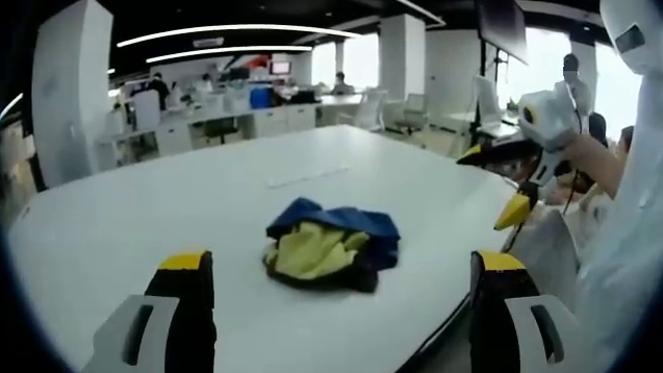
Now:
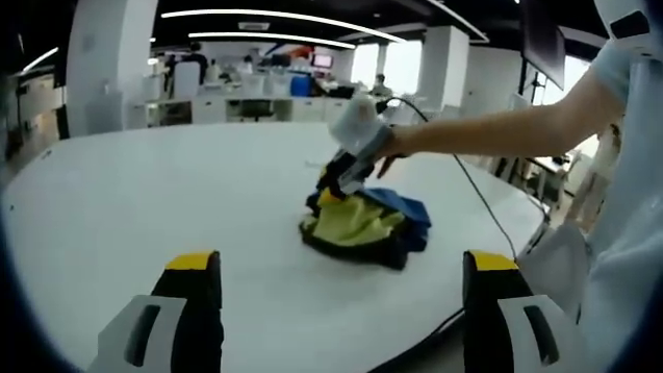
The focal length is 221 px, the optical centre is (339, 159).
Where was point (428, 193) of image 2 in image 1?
[394, 201]
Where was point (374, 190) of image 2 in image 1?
[332, 211]
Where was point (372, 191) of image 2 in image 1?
[330, 213]
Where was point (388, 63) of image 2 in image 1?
[346, 59]
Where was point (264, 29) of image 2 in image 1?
[219, 44]
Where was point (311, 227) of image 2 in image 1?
[273, 261]
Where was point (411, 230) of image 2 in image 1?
[379, 248]
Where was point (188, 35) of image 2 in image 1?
[146, 61]
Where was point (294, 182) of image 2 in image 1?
[256, 209]
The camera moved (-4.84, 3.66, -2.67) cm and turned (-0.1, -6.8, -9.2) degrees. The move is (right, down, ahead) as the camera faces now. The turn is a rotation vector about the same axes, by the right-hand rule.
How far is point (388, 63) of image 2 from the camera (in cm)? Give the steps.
Match in image 1: (346, 59)
Lens distortion: too large to triangulate
Depth by eye ~ 614.4 cm
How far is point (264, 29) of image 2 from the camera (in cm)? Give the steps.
Match in image 1: (219, 44)
Lens distortion: too large to triangulate
Depth by eye ~ 542.7 cm
